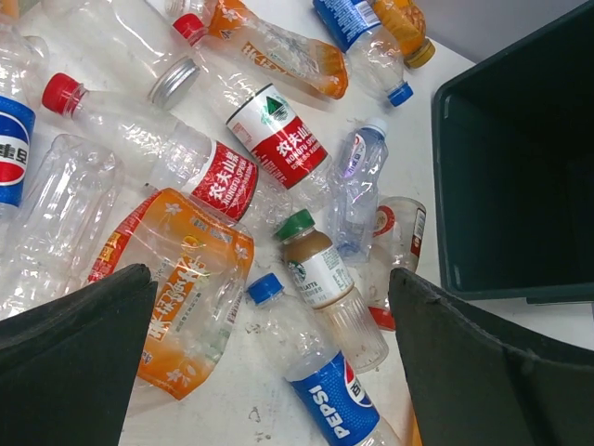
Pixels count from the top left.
**Question:** Please tell me the depth of point 510,325 as seen from the camera. Roughly is fine.
**Answer:** Maybe 9 cm.

**Question:** Which of these is closer to the viewer: point 362,157 or point 197,232?
**Answer:** Point 197,232 is nearer the lens.

**Question:** 16 cm — is point 44,248 closer than that to the camera? Write 1 for yes and 0 for no.
**Answer:** 0

**Question:** Depth of point 532,414 from the viewer? Roughly is fine.
**Answer:** Roughly 6 cm from the viewpoint.

**Question:** Point 269,103 to point 199,197, how far? Roughly is fine.
**Answer:** 12 cm or so.

**Question:** I'd like the distance from the camera to point 199,197. Roughly is fine.
**Answer:** About 34 cm.

**Question:** What is the depth value of point 269,103? Roughly is fine.
**Answer:** It's about 38 cm away.

